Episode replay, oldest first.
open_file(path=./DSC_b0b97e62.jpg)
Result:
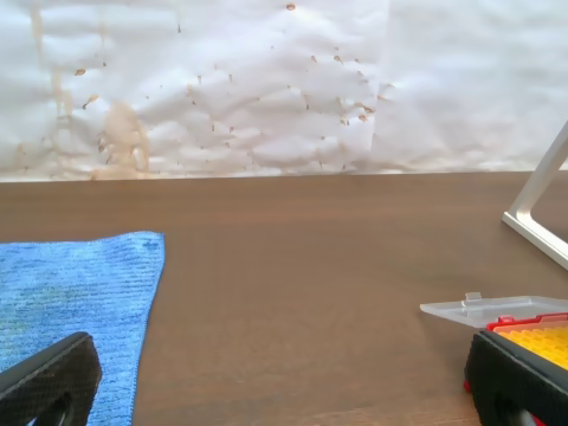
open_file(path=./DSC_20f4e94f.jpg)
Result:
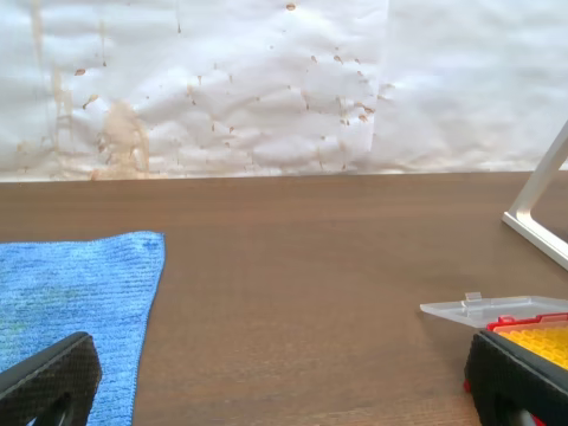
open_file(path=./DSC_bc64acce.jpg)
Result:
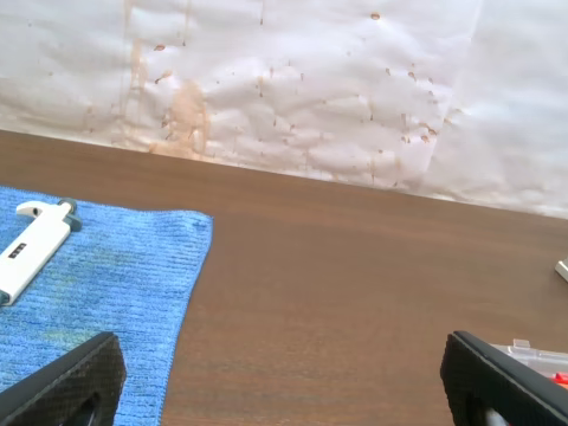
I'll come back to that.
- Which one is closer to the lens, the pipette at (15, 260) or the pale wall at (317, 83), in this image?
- the pipette
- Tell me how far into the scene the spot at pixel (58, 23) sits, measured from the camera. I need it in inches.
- 20.2 inches
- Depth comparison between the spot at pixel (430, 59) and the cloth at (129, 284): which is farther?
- the spot at pixel (430, 59)
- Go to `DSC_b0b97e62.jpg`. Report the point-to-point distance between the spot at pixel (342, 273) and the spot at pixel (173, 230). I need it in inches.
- 8.3 inches
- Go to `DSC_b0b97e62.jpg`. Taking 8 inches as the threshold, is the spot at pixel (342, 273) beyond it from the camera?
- yes
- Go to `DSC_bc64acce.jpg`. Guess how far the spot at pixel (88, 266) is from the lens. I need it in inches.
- 13.6 inches
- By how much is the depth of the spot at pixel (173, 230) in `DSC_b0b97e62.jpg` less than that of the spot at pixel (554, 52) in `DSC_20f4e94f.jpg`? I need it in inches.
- 6.4 inches
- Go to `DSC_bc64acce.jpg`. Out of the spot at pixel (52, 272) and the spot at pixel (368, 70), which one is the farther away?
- the spot at pixel (368, 70)
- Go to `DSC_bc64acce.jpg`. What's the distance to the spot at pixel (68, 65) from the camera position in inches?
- 21.1 inches
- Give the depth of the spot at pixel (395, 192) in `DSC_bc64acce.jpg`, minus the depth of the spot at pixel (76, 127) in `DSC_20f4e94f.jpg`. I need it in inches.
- 3.7 inches
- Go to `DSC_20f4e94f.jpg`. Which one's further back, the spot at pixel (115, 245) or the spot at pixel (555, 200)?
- the spot at pixel (555, 200)
